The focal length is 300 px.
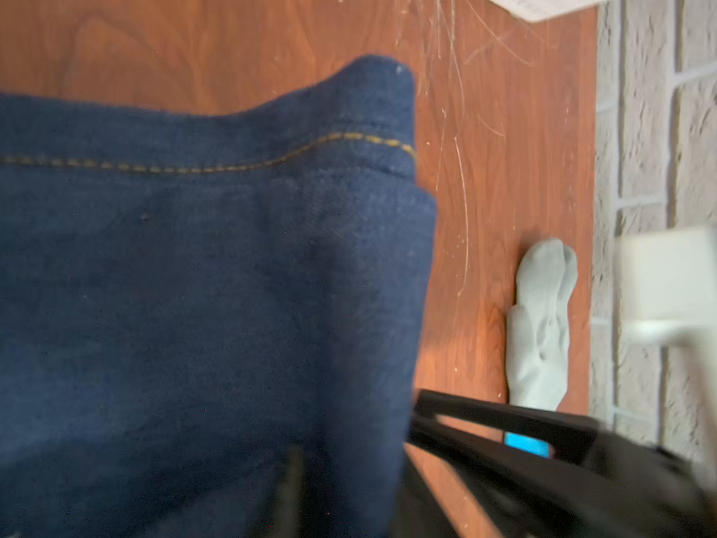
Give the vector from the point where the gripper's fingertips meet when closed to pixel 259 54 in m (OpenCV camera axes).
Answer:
(-0.045, -0.158, 0.066)

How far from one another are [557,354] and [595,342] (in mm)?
233

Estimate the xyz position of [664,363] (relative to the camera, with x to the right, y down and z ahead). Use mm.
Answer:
(400, 117, 421)

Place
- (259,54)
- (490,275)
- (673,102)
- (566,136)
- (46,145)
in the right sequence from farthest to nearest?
(673,102), (566,136), (490,275), (259,54), (46,145)

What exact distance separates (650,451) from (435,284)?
0.145m

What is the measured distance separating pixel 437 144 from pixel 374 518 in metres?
0.228

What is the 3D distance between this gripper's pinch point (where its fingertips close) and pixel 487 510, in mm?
65

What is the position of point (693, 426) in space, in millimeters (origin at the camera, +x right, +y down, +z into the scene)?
(418, 184, 401)

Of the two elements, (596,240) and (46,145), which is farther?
(596,240)

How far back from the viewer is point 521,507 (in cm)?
10.4

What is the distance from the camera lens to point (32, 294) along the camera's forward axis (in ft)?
0.259

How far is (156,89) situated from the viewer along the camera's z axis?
130 millimetres

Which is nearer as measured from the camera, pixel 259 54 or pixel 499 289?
pixel 259 54

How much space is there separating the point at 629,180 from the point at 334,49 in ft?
1.494

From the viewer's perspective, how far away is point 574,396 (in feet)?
1.321

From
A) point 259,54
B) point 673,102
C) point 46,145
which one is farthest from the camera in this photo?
point 673,102

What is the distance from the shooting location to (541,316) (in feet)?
0.979

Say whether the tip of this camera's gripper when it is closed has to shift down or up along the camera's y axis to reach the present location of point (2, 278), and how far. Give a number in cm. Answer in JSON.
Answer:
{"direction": "up", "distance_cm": 5.2}

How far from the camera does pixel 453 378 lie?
25.4 cm

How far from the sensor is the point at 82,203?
90 millimetres

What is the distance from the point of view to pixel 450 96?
0.800 ft

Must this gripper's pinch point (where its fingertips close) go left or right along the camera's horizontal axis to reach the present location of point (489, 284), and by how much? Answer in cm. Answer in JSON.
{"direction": "right", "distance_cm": 12.5}

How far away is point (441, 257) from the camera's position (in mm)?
243

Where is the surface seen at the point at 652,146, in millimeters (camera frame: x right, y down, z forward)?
(373, -145, 418)

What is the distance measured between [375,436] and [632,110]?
0.556 m

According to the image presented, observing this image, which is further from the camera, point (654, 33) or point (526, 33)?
point (654, 33)

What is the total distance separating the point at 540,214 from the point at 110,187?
35.8cm
